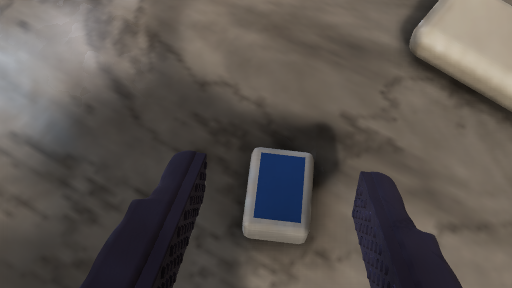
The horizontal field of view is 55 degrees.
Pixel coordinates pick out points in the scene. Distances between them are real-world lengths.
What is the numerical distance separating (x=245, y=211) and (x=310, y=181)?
0.029 meters

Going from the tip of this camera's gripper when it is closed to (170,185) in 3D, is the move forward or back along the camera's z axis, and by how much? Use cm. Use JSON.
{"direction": "back", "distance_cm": 2.9}

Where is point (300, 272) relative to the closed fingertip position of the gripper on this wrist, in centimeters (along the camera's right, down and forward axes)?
(0.9, 3.7, 2.6)

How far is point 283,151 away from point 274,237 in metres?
0.035

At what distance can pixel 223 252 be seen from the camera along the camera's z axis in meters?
0.196

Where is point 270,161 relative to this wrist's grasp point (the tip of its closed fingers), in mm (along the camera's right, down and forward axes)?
(-2, -7, 31)

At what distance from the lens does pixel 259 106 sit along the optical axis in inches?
9.09

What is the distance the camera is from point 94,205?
0.204m

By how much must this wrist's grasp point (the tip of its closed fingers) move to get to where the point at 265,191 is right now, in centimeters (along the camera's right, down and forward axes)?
(-0.5, 0.5, 2.4)

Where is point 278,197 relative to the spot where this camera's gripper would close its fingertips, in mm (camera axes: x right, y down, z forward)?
(0, 7, 23)

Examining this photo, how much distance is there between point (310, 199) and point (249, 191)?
0.024 m

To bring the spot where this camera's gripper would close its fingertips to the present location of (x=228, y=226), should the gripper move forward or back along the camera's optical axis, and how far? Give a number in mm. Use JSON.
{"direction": "forward", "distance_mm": 34}

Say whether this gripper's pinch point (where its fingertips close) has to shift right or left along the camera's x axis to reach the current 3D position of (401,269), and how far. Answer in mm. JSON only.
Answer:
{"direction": "right", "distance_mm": 25}

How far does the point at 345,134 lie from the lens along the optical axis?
0.738ft

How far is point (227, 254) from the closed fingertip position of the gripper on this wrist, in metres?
0.046

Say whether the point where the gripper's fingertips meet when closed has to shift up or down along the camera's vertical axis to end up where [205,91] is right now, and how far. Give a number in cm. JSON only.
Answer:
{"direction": "up", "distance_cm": 3.9}

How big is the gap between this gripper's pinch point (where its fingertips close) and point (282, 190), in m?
0.025

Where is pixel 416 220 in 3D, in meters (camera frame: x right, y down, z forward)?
(0.067, 0.032, 0.206)

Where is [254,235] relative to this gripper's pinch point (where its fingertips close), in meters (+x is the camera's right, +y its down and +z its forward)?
(-0.009, 0.022, 0.025)

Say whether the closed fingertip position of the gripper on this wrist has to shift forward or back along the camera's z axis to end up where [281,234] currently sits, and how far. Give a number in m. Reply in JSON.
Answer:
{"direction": "forward", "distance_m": 0.021}
